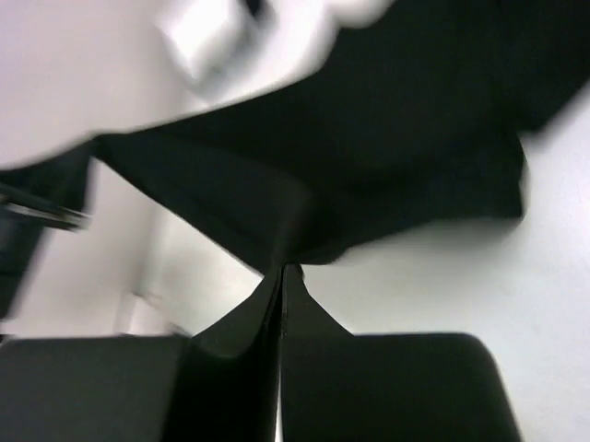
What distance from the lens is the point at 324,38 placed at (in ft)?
1.523

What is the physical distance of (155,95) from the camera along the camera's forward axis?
80.0cm

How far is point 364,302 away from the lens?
1.184ft

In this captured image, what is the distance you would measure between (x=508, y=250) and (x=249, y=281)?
1.027ft

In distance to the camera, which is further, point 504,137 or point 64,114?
point 64,114

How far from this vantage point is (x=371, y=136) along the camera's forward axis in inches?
13.85

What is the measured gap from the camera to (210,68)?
25.74 inches

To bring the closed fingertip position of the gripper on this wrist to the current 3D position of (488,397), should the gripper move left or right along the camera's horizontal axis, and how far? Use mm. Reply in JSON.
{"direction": "right", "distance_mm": 21}

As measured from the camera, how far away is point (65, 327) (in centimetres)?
71.4

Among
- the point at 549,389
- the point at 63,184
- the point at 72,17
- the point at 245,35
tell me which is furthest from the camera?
the point at 72,17

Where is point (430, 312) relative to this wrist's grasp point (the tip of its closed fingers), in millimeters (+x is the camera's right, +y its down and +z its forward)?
(122, 58, 165)

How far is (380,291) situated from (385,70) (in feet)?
0.745

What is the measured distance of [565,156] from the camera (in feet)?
0.866

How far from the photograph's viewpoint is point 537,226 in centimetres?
26.9

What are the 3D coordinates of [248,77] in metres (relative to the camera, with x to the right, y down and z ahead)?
(-0.076, -0.232, 0.572)

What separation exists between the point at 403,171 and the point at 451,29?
15.0 centimetres

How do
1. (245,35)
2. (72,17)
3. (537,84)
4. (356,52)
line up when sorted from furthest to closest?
1. (72,17)
2. (245,35)
3. (356,52)
4. (537,84)

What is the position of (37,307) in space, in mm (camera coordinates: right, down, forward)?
(-489, 156, 676)

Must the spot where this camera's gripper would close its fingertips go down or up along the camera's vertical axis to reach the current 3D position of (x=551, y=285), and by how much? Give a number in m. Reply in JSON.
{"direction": "down", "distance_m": 0.025}

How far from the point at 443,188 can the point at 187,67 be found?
0.550 m

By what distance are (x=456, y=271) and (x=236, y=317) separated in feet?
0.856

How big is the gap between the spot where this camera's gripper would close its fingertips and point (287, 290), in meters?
0.038

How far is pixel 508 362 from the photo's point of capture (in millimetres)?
268

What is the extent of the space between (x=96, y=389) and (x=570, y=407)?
309mm

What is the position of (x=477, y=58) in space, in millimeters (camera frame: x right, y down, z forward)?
(161, -147, 319)

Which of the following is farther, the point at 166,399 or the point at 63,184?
the point at 63,184

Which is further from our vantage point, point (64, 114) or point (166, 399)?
point (64, 114)
